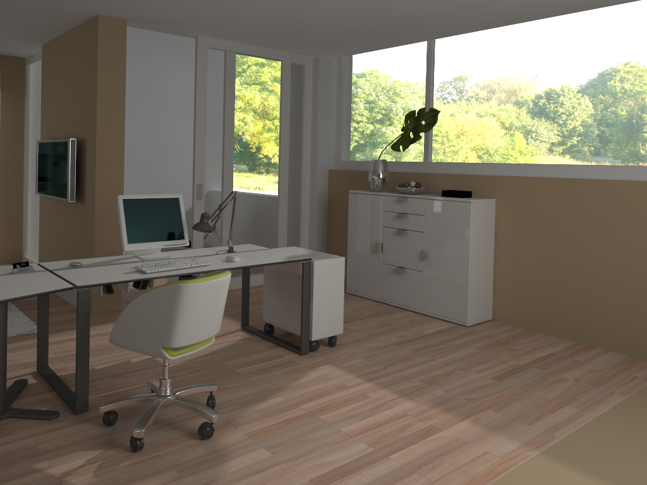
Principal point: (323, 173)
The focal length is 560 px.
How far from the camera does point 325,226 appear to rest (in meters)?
6.70

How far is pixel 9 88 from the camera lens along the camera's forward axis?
698 cm

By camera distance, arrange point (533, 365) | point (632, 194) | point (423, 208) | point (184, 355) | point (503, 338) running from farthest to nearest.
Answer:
point (423, 208) → point (503, 338) → point (632, 194) → point (533, 365) → point (184, 355)

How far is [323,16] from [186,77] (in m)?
4.35

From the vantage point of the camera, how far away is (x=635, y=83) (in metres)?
4.20

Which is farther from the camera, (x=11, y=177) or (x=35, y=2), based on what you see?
(x=11, y=177)

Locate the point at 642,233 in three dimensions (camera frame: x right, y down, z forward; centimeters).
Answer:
(233, 44, 406)

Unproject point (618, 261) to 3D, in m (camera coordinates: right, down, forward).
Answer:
(2.22, 0.66, 4.19)

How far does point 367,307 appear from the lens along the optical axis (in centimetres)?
535

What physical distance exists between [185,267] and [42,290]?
0.86m

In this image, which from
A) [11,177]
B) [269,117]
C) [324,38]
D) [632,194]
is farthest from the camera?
[11,177]

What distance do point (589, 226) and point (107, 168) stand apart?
4075mm

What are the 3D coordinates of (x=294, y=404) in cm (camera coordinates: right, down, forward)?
(-16, 131, 316)

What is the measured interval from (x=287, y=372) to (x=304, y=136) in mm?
3437

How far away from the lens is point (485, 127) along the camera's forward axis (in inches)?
204

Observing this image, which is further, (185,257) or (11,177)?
(11,177)

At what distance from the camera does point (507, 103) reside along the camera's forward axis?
5.01m

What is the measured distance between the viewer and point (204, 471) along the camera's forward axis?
2.45 meters

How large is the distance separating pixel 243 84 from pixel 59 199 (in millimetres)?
2234

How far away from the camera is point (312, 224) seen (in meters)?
6.63

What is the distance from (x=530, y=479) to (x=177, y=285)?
1.81 metres

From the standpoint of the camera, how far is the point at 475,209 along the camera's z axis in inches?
188
